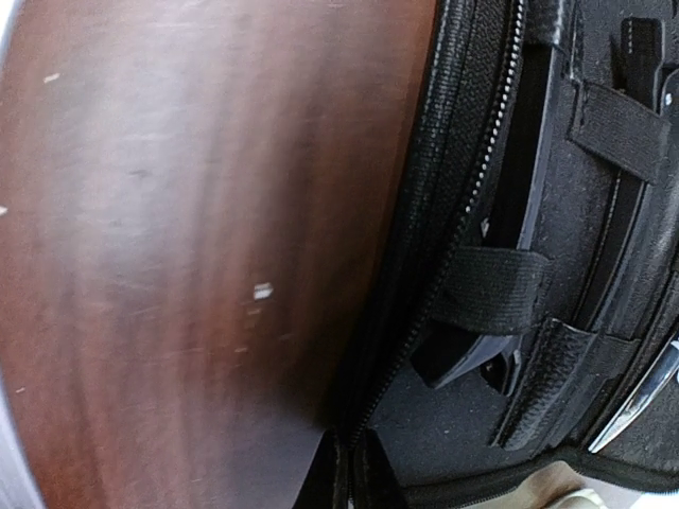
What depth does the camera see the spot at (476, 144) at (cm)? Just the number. 6.6
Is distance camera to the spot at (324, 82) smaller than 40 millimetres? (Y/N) N
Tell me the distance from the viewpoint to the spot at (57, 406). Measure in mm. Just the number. 73
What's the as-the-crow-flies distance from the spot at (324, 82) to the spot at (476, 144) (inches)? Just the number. 1.3
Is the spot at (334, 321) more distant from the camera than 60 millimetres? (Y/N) Y
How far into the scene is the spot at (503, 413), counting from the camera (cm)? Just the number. 10.1
